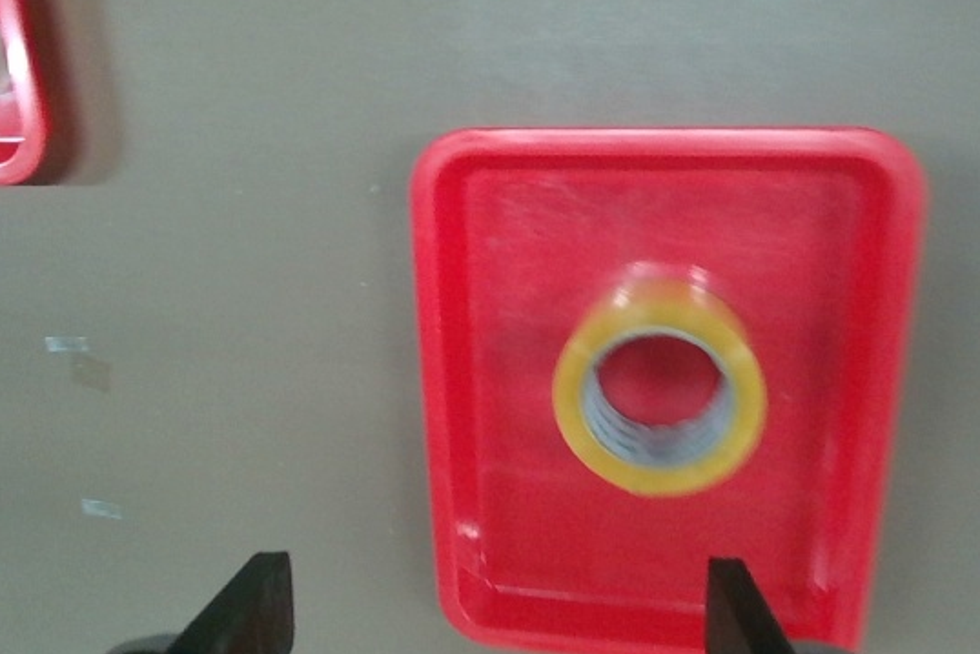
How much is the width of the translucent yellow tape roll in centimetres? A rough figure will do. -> 11 cm.
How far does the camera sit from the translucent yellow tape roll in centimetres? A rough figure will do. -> 39 cm.
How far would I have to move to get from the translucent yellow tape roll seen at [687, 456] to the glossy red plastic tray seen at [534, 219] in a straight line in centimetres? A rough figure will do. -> 16 cm.
